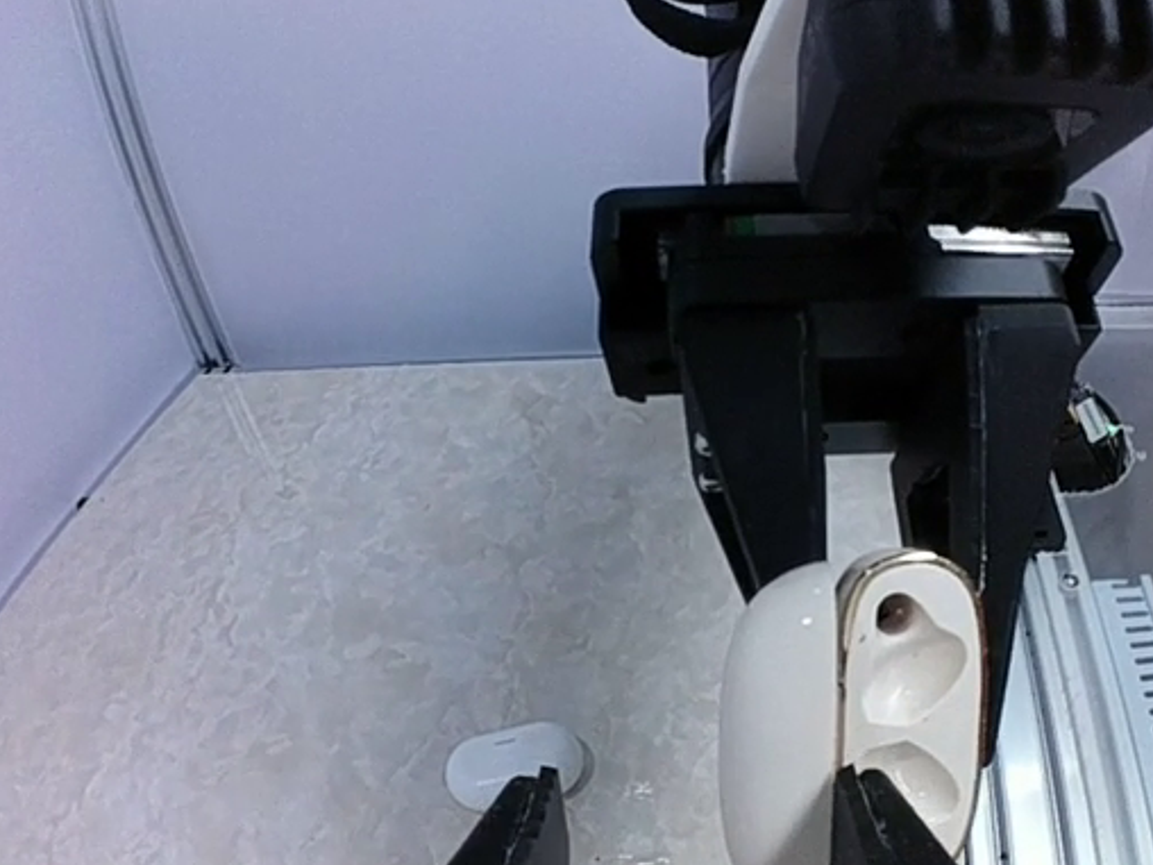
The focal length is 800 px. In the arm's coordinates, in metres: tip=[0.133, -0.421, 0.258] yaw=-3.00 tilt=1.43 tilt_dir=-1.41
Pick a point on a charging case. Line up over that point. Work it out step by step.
Charging case: at (852, 704)
Spot straight below the gripper: (695, 807)
Offset right in the picture ≈ 0.022 m
Offset up in the picture ≈ 0.010 m
Picture right, in the arm's axes = (cos(yaw), sin(yaw)) = (cos(-3.00), sin(-3.00)) = (-0.990, -0.141)
Picture up, in the arm's axes = (-sin(yaw), cos(yaw)) = (0.141, -0.990)
Move = offset right * picture right + offset up * picture up = 0.022 * (-0.990, -0.141) + 0.010 * (0.141, -0.990) = (-0.020, -0.013) m
Goal = tip + move = (0.133, -0.421) + (-0.020, -0.013) = (0.113, -0.434) m
Length of the move = sqrt((-0.020)^2 + (-0.013)^2) = 0.024 m
Lined up to begin with (within 0.02 m)? 0.024 >= 0.02, so no
